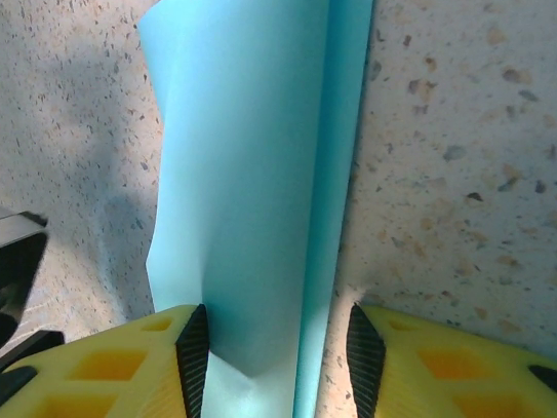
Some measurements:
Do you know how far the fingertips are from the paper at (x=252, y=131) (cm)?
approximately 4 centimetres
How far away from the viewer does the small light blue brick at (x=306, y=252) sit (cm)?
no small light blue brick in this image
